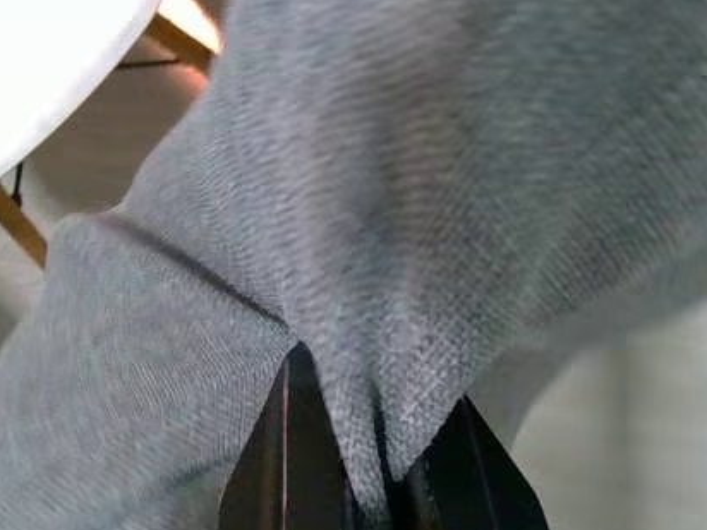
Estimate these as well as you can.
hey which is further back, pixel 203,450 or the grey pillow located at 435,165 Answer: pixel 203,450
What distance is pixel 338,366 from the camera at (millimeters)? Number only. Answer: 67
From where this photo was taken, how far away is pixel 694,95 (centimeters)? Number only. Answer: 6.7
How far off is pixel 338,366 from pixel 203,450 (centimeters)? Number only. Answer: 4.3
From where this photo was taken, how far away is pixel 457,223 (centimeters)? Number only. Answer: 6.5
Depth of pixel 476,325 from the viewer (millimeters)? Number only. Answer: 66
